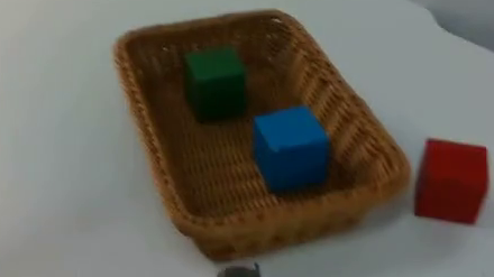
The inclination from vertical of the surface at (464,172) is 89 deg.
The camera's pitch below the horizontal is 41 deg.
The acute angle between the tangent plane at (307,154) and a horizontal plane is 88 deg.
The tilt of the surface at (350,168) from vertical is 18 deg.
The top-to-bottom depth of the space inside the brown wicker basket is 2.3 inches.
